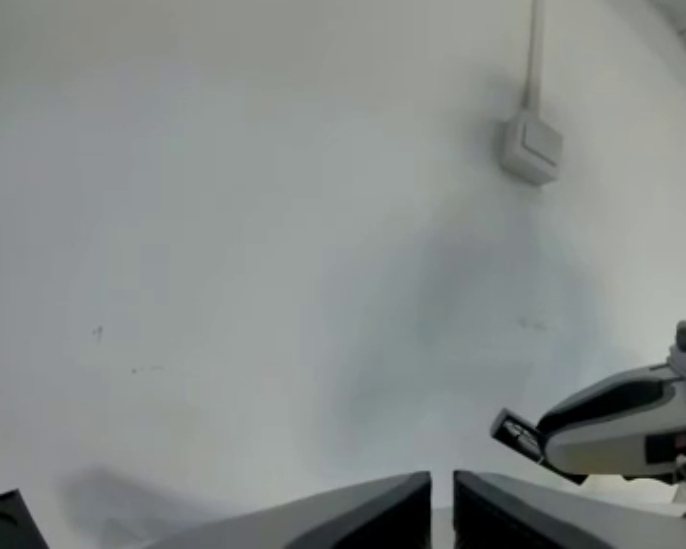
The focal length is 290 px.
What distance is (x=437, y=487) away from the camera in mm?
339

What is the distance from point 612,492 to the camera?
347 mm

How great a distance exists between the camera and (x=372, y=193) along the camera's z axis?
373 mm

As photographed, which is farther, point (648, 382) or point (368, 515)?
point (648, 382)

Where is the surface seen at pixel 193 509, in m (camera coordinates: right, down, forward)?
(-0.229, 0.296, 0.315)

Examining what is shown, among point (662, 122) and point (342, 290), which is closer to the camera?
point (342, 290)

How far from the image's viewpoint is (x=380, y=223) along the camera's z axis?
1.214 feet

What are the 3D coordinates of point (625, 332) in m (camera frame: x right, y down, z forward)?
(0.562, 0.096, 0.389)

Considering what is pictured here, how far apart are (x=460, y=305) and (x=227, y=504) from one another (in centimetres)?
41.9

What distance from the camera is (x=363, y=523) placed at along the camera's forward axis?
2.31 inches

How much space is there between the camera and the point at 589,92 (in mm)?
429

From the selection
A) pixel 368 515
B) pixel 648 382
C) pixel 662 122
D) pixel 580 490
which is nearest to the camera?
pixel 368 515

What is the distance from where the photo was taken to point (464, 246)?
1.234 ft

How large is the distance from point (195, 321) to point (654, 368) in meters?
0.456

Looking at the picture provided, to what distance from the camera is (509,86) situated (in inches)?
16.02

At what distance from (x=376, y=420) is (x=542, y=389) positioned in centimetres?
28.3

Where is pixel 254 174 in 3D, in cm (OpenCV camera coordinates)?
(-11.0, -12.1, 36.5)

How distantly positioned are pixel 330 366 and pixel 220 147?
11.92 inches

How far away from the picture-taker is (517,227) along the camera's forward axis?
0.385 m

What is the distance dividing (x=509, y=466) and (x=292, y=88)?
0.653 m

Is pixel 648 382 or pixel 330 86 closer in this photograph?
pixel 648 382

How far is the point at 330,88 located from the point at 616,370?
0.709 metres

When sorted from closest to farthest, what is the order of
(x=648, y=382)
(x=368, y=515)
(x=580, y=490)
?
1. (x=368, y=515)
2. (x=648, y=382)
3. (x=580, y=490)
